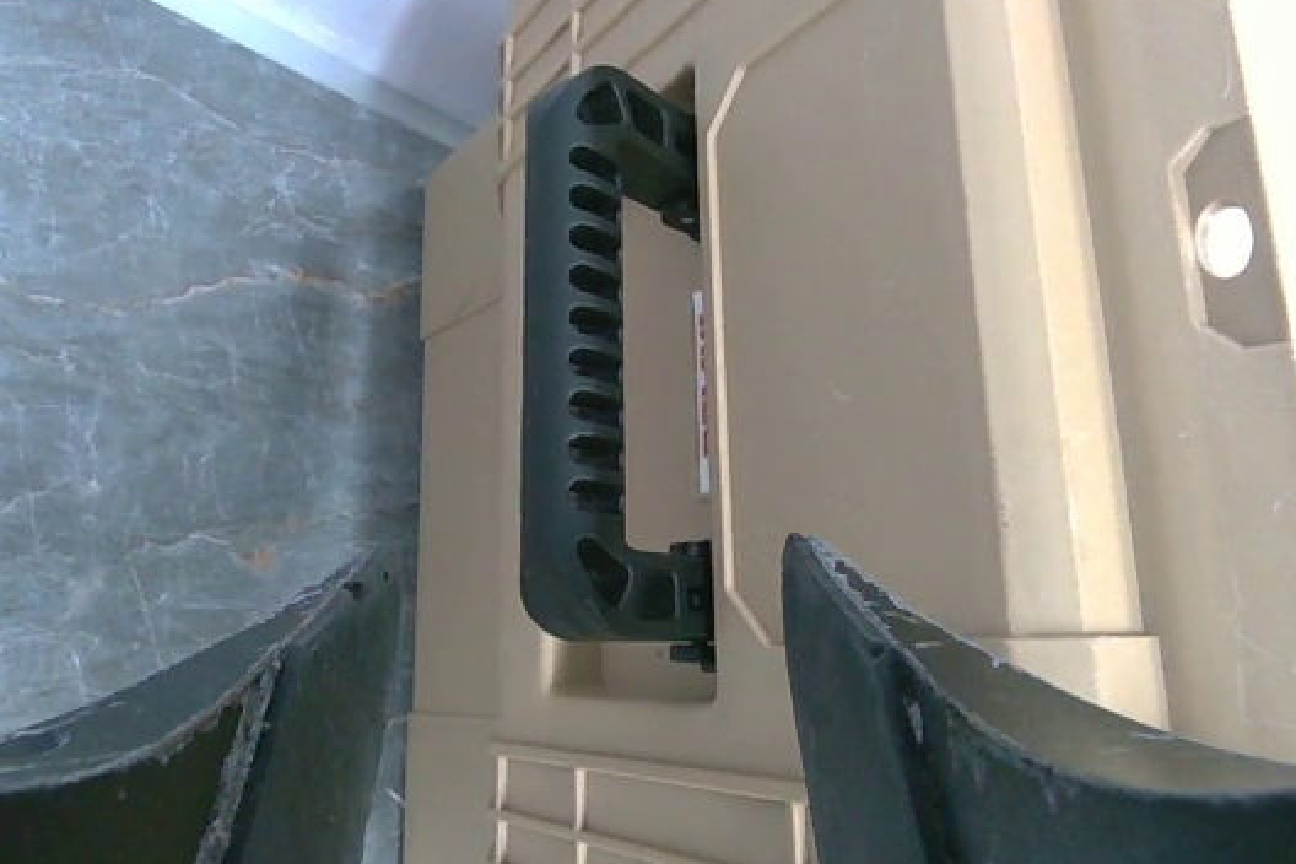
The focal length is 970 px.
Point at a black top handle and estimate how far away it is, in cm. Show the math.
Position in the image: (607, 141)
Endpoints: (616, 69), (616, 639)
Size in the image = 639 − 69 = 570 px
Physical size ≈ 13.6 cm
Distance from the camera = focal length × physical size / size in the image = 970 × 13.6 / 570 = 23.1 cm
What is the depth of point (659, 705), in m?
0.241
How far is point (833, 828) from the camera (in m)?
0.117
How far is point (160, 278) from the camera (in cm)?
45.9
